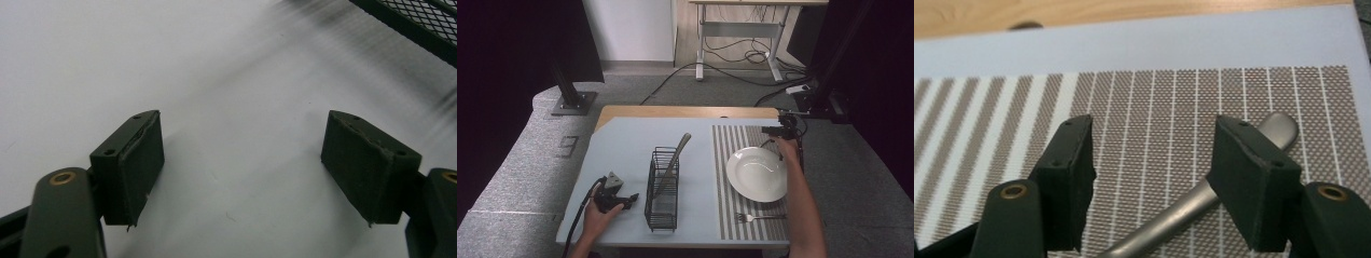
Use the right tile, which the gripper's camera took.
The distance between the lens and pixel 1363,67 is 16.0 cm.
The distance between the lens and the metal utensil handle @ 1181,214 is 14.3 cm.
The distance between the lens and the striped placemat @ 1167,95 is 17.6 cm.
The distance between the lens and pixel 1357,41 is 16.7 cm.
The distance between the lens and pixel 1111,149 is 16.8 cm.
The distance between the lens and pixel 1018,68 is 21.0 cm.
Looking through the camera, pixel 1311,164 is about 14.5 cm away.
Pixel 1056,244 is at a depth of 7.7 cm.
